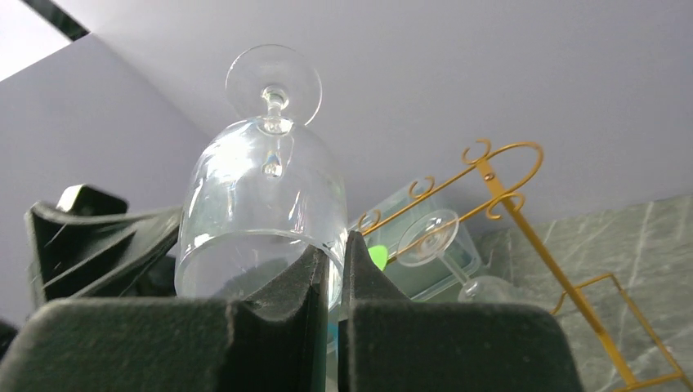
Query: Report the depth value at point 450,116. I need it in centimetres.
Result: 63.2
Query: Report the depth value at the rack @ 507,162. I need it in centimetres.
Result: 65.2
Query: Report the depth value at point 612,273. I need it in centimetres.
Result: 54.0
